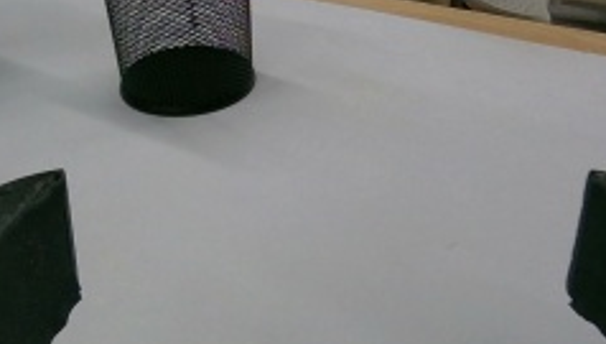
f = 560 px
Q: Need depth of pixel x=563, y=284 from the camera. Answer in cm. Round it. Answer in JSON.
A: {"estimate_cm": 21}
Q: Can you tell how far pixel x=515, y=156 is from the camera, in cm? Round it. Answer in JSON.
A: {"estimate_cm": 27}
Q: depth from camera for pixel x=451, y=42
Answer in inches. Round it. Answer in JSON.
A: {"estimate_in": 15}
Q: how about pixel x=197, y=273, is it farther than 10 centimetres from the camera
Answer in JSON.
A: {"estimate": true}
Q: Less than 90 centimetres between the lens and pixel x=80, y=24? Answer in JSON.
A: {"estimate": true}
